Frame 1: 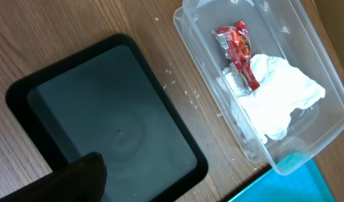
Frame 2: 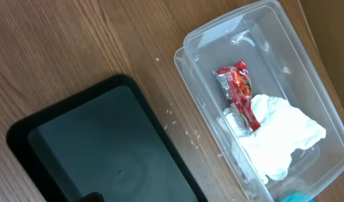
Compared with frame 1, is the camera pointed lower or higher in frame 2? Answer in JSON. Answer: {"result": "higher"}
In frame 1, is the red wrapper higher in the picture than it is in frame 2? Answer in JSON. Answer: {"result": "yes"}
